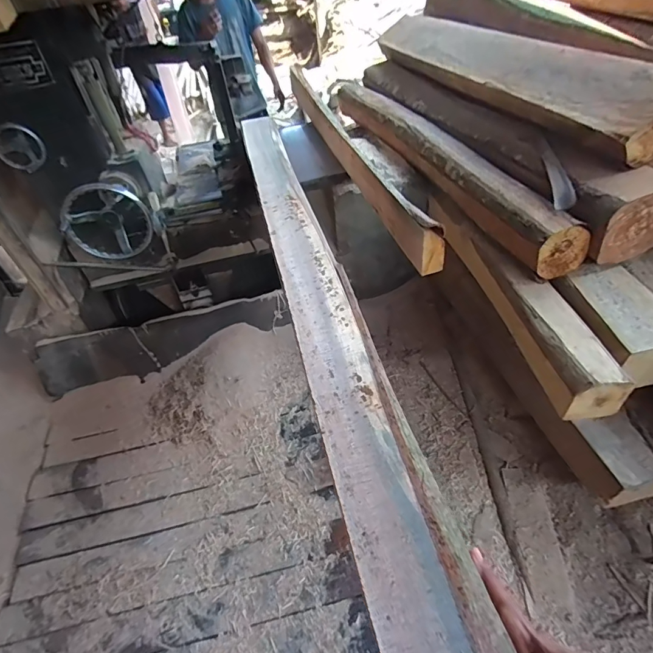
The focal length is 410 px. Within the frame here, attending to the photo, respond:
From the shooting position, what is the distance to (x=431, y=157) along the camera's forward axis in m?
1.73

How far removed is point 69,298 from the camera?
70.10 inches

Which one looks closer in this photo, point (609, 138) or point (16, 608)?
point (609, 138)

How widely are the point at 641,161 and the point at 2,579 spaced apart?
2472 mm

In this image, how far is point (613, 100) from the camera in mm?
1290

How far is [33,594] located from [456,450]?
1571 millimetres

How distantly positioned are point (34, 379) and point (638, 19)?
11.327ft

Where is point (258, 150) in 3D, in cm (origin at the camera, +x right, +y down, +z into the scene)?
(-23.3, -60.1, 139.8)

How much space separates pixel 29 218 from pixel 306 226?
1.35m

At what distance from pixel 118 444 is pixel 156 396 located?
0.26 m

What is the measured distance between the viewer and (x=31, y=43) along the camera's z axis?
4.077 ft

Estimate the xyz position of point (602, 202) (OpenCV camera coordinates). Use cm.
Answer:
(77.8, -35.1, 115.7)

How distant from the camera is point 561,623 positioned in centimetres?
118.3

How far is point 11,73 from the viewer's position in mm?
1324

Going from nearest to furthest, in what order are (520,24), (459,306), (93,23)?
(93,23), (459,306), (520,24)

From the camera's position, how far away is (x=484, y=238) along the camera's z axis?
4.864 ft

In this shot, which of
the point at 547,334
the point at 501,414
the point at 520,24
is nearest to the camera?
the point at 547,334

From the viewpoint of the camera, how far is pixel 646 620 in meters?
1.14

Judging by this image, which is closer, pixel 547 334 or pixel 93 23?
pixel 547 334

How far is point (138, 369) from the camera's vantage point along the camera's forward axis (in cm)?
197.9

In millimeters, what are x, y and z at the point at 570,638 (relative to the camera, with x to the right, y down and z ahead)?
(683, 876, 1150)

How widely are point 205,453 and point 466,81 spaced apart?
6.510ft

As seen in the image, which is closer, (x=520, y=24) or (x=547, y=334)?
(x=547, y=334)
